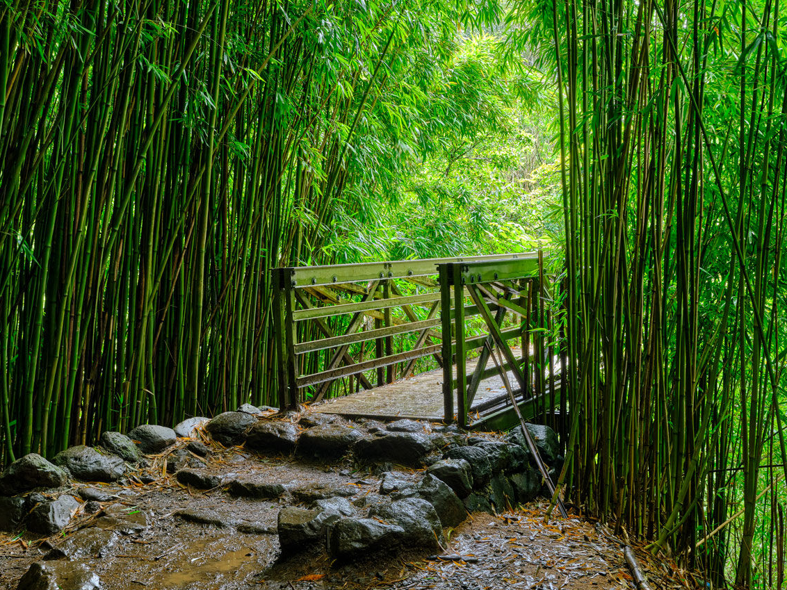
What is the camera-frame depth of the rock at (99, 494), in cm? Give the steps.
Opposite edges: (77, 493), (118, 497)
Physical size across the view ≈ 13.4 cm
Size in the image = √((118 − 77)² + (497 − 493)²) = 41 px
Focal length ≈ 710 px
Depth = focal length × physical size / size in the image = 710 × 13.4 / 41 = 232.0 cm
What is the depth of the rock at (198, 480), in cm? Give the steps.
Opposite edges: (175, 472), (219, 485)
Physical size across the view ≈ 16.4 cm
Size in the image = √((219 − 175)² + (485 − 472)²) = 46 px
Depth = focal length × physical size / size in the image = 710 × 16.4 / 46 = 253.1 cm
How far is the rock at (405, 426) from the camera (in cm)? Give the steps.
Opposite edges: (386, 425), (424, 427)
Physical size across the view ≈ 15.5 cm
Size in the image = √((424 − 386)² + (427 − 425)²) = 38 px
Depth = focal length × physical size / size in the image = 710 × 15.5 / 38 = 289.6 cm
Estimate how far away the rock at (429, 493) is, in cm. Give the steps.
Opposite edges: (407, 485), (466, 517)
Physical size across the view ≈ 20.5 cm
Size in the image = √((466 − 407)² + (517 − 485)²) = 67 px
Depth = focal length × physical size / size in the image = 710 × 20.5 / 67 = 217.2 cm
